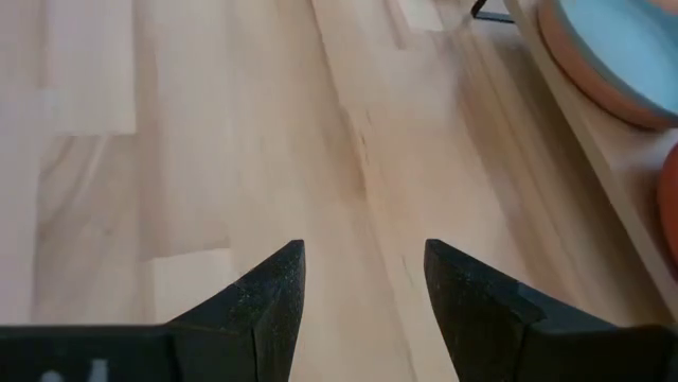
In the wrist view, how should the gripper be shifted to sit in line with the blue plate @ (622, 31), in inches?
10.2in to the right, then 3.4in up
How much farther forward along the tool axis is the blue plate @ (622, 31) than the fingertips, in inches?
10.3in
